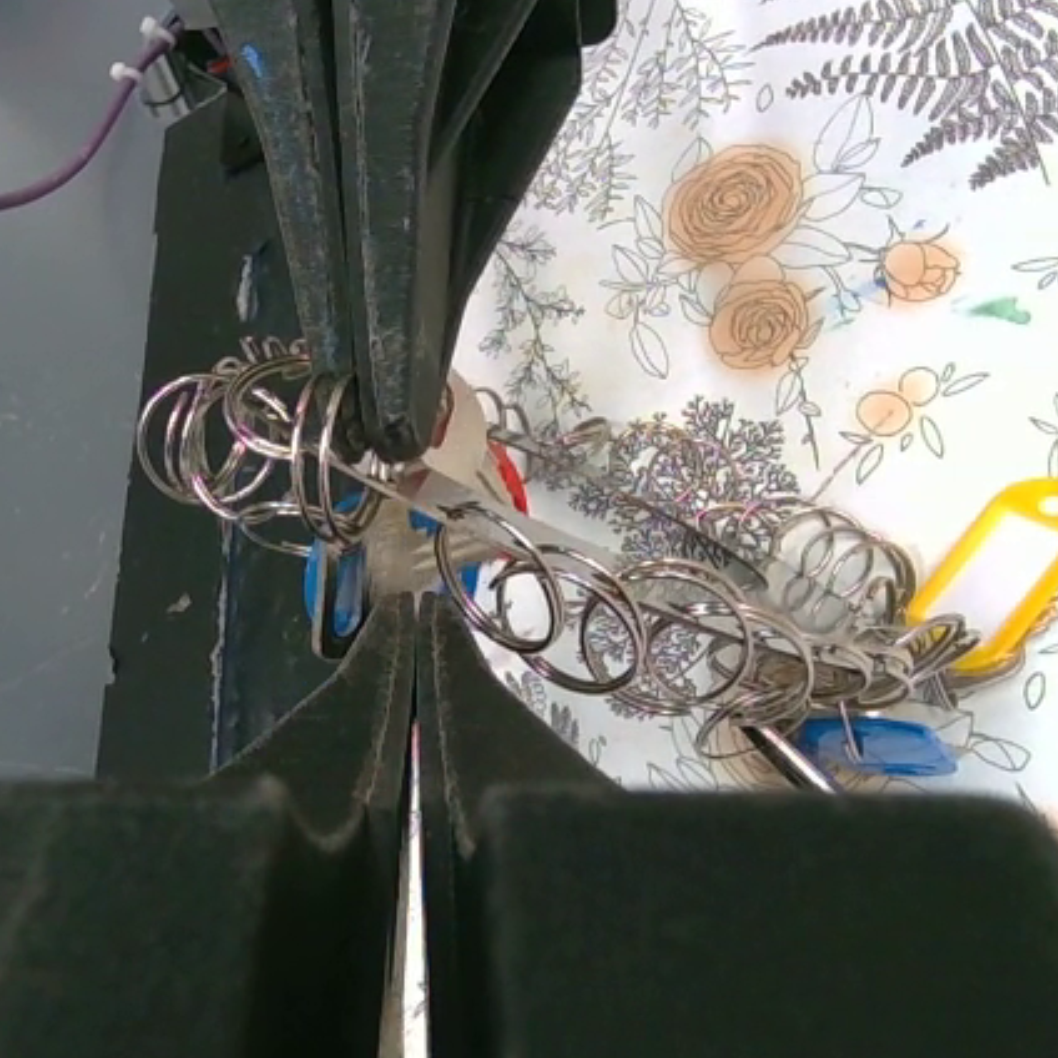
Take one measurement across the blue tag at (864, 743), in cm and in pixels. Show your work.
Physical size ≈ 3.0 cm
Edges: (797, 735), (950, 755)
Size in the image = sqrt((950 - 797)^2 + (755 - 735)^2) = 154 px
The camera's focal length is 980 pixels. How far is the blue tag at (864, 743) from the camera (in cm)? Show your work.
Distance = focal length * physical size / size in the image = 980 * 3.0 / 154 = 19.1 cm
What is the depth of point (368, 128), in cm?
11.6
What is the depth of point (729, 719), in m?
0.224
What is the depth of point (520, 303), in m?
0.307
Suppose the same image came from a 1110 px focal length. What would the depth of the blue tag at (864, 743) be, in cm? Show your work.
Distance = focal length * physical size / size in the image = 1110 * 3.0 / 154 = 21.6 cm
